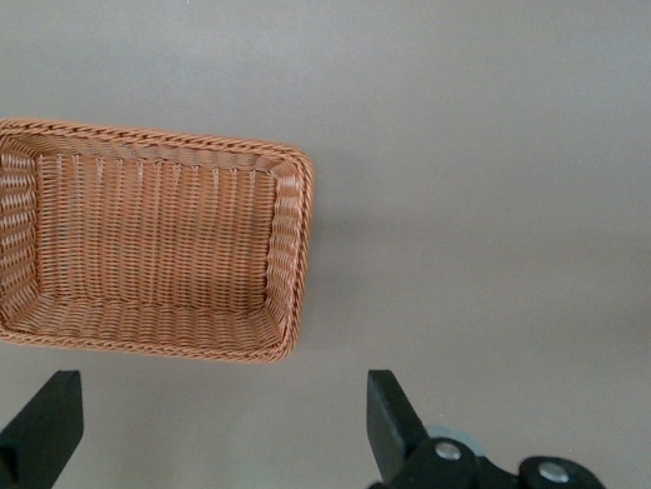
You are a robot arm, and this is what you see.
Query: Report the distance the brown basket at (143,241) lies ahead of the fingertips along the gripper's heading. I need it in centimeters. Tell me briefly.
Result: 40.0 centimeters.
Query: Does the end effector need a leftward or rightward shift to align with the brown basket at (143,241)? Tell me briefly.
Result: Left, no doubt.
